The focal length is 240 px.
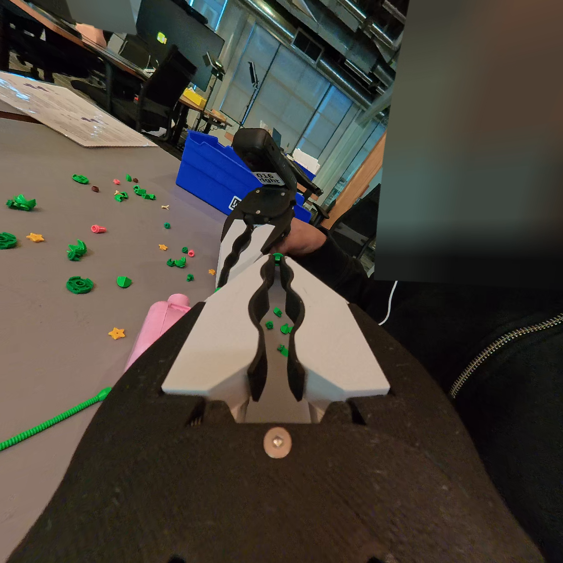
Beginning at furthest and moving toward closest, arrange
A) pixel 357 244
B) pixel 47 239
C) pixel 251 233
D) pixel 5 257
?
pixel 357 244
pixel 251 233
pixel 47 239
pixel 5 257

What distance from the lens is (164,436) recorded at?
0.178ft

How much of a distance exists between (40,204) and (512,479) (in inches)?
17.58

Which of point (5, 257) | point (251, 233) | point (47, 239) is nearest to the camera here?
point (5, 257)

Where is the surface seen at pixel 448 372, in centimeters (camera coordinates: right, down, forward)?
(16.0, 8.7, 22.6)

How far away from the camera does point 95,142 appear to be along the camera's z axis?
0.407 m

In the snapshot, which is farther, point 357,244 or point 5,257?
point 357,244

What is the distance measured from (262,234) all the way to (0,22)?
2.524 metres

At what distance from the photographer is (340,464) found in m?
0.047

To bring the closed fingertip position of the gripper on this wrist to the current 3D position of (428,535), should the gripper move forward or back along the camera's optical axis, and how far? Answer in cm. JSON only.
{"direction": "back", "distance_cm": 11.4}

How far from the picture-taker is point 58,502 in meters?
0.045

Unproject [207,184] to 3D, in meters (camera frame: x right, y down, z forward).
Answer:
(-0.149, -0.195, 0.476)

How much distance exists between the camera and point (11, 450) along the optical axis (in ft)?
0.353

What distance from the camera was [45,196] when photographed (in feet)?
0.804

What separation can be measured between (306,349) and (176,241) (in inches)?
11.61

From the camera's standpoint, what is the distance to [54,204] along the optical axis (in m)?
0.243

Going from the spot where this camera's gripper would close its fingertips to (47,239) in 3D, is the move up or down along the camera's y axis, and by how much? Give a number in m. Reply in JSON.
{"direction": "up", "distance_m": 0.023}

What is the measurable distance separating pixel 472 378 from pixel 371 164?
2.845 m

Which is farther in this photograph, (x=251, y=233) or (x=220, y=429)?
(x=251, y=233)

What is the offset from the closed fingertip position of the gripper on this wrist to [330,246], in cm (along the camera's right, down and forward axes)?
(8.5, -4.5, 25.3)

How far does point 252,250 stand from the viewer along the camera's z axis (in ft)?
0.931

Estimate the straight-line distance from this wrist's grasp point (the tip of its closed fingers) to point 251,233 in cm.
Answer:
17.1

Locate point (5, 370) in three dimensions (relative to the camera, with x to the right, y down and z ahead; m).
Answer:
(-0.148, 0.048, 0.127)

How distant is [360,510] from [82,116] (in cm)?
70.5

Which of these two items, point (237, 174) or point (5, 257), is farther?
point (237, 174)

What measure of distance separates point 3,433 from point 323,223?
2.834 meters

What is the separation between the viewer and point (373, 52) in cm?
389.8
